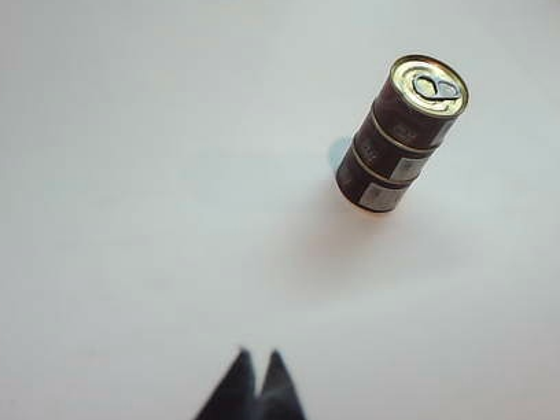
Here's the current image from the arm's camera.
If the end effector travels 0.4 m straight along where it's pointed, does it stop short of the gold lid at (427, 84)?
Nope.
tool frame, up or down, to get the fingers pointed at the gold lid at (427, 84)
Down.
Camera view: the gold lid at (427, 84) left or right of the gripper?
right
